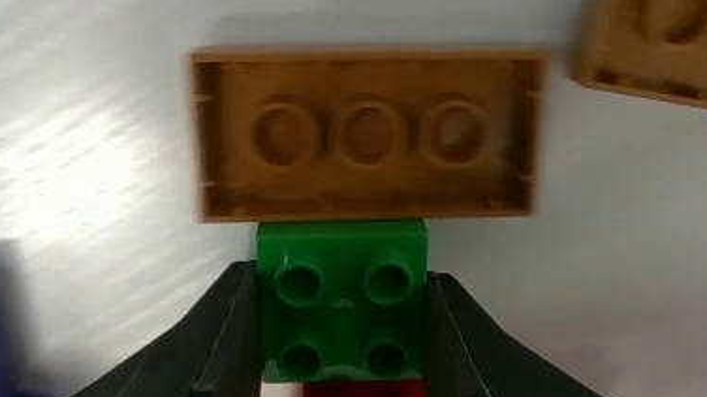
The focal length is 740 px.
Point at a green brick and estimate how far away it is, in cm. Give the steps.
Position in the image: (343, 283)
Edge pixels: (341, 222), (345, 378)
Span in the image = sqrt((345 - 341)^2 + (378 - 222)^2) = 156 px
True span ≈ 3.0 cm
Depth = focal length * true span / span in the image = 740 * 3.0 / 156 = 14.2 cm
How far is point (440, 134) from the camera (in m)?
0.140
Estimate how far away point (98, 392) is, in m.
0.088
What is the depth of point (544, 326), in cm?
16.5
